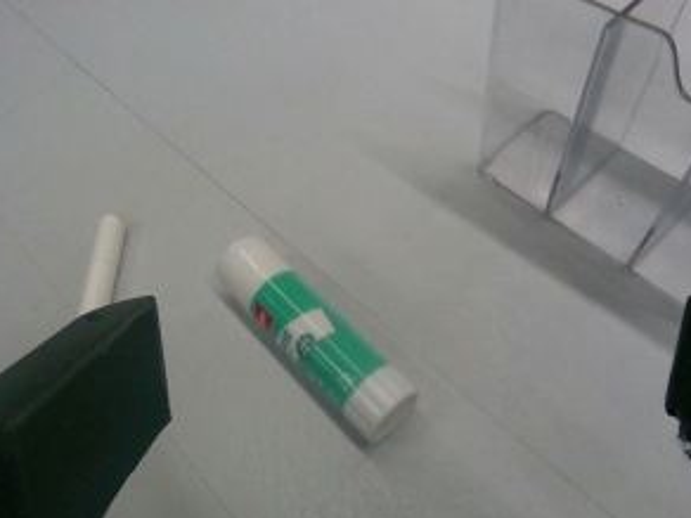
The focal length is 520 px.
1. To move the white stick at pixel 105,259 to the centre of the picture, should it be slid left or right?
Right.
2. Which of the two gets the larger horizontal pixel coordinate, the white stick at pixel 105,259 or the green-and-white glue stick at pixel 370,393?
The green-and-white glue stick.
